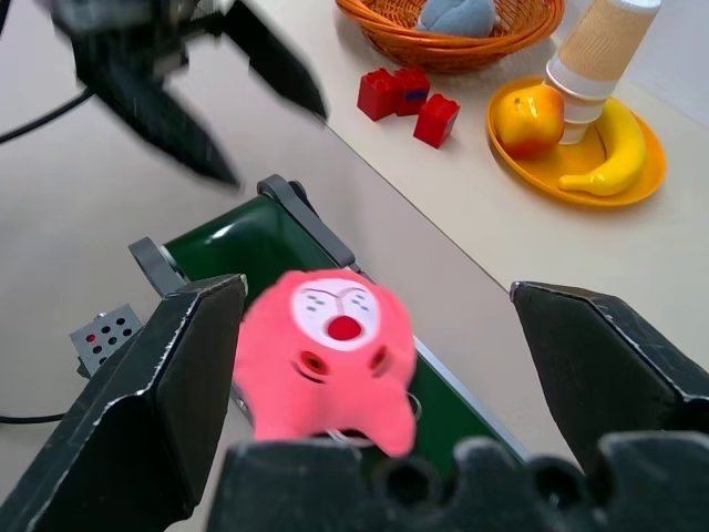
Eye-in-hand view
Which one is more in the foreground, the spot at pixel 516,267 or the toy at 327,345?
Should be the toy at 327,345.
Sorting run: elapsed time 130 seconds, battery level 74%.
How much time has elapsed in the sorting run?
130 seconds
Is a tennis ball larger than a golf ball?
Yes, a tennis ball is larger than a golf ball.
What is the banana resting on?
The orange-yellow plate
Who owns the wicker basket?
I can't tell who owns the basket from a photo.
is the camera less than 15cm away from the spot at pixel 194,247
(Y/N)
N
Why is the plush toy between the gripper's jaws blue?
The plush toy between the jaws isn't blue; it is pink with a white face patch.
